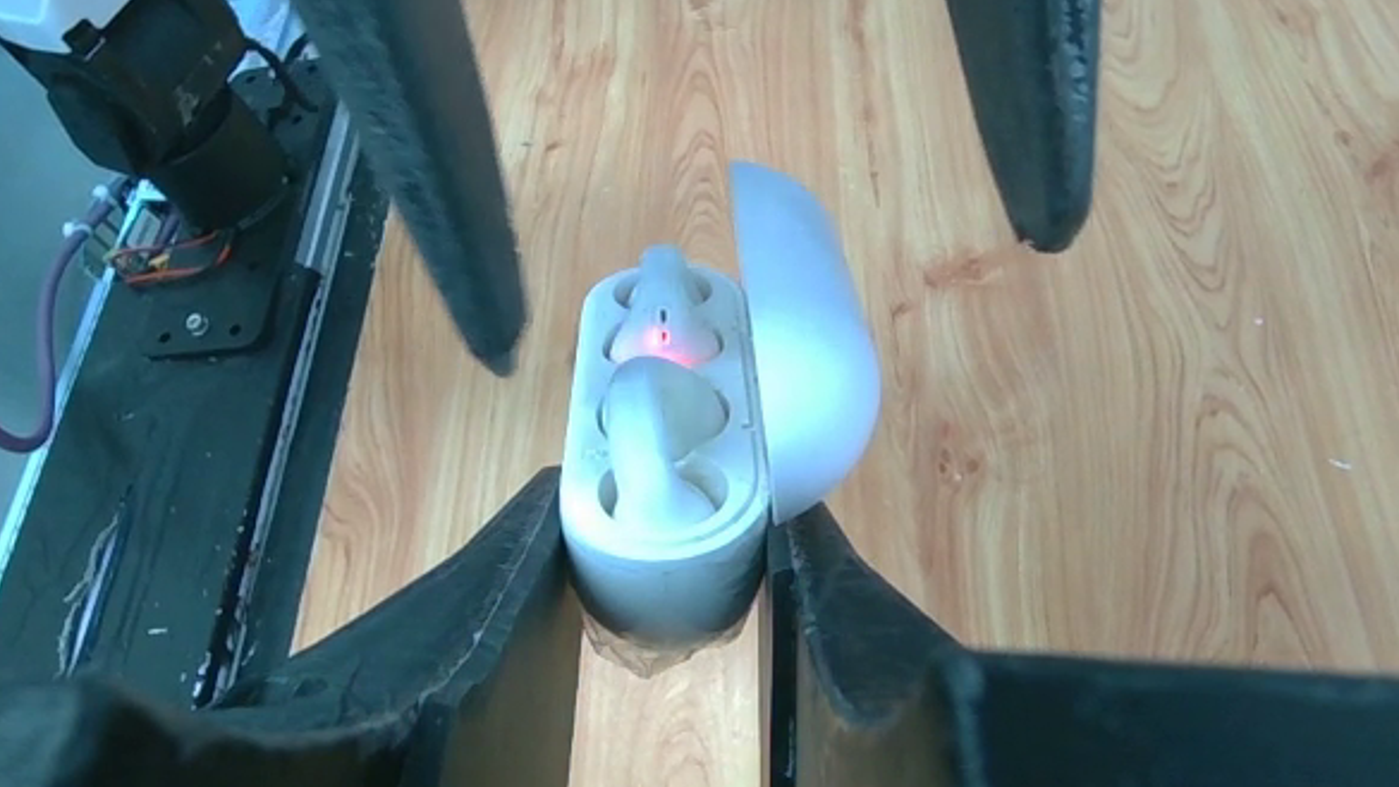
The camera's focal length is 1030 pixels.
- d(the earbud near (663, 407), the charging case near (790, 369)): 1.6 centimetres
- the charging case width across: 5.3 centimetres
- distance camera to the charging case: 10.9 centimetres
